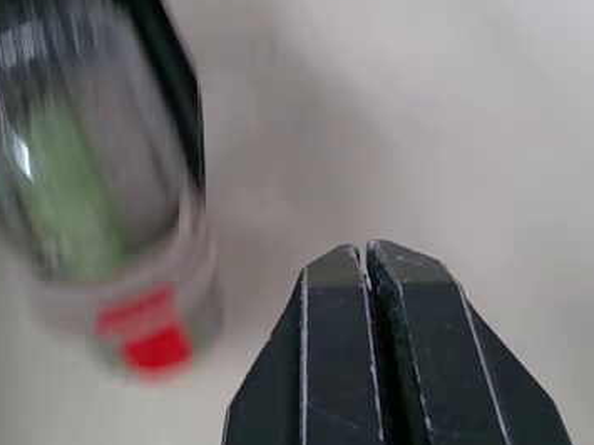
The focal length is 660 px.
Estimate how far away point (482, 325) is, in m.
0.072
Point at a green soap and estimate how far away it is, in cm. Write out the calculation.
Location: (67, 201)
Endpoints: (31, 115), (99, 277)
Size in pixels = √((99 - 31)² + (277 - 115)²) = 176 px
Physical size ≈ 4.1 cm
Depth = focal length · physical size / size in pixels = 660 · 4.1 / 176 = 15.4 cm
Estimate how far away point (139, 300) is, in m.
0.166
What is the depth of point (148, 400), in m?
0.214
